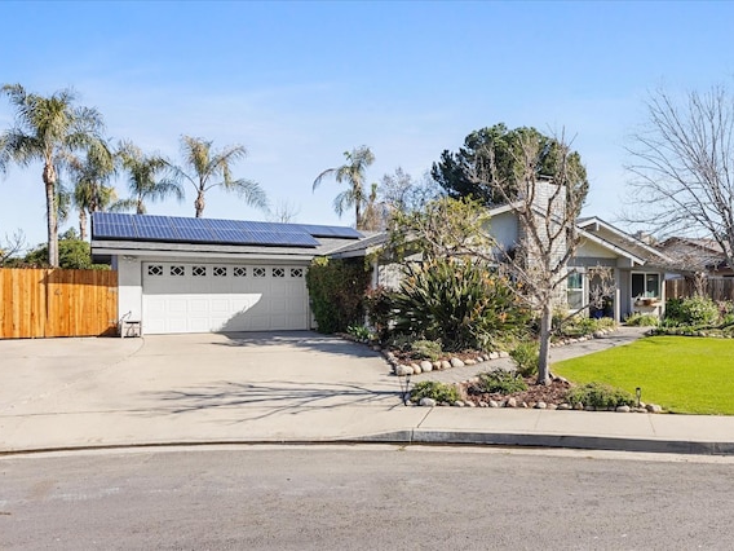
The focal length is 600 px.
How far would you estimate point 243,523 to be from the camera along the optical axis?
4.97m

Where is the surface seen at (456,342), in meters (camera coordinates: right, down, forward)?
(2.11, 1.56, 13.95)

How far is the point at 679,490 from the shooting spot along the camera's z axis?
5.49 m

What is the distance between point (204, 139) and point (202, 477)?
92.4 ft

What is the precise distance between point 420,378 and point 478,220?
6.60 meters

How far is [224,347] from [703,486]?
40.1 feet

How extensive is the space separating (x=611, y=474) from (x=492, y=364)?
6.84 metres

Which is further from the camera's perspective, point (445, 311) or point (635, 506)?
point (445, 311)

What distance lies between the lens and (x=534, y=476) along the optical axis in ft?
19.9

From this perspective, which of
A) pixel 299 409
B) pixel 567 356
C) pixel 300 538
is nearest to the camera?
pixel 300 538

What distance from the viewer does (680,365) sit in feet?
39.4

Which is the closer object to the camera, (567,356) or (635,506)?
(635,506)

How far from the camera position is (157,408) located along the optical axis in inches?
370

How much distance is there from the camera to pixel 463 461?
6.74m

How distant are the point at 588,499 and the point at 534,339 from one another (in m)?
10.5

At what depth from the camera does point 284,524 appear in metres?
4.91

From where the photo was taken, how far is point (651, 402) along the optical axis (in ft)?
28.9

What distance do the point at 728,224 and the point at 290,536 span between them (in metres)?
18.8

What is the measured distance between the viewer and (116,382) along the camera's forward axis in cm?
1132

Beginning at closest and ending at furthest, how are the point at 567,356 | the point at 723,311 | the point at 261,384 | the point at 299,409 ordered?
the point at 299,409, the point at 261,384, the point at 567,356, the point at 723,311

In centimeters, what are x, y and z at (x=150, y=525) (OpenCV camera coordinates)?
(-180, 208, 498)

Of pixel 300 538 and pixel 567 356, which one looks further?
pixel 567 356

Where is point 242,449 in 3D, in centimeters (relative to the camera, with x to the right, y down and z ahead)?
(-155, 216, 745)
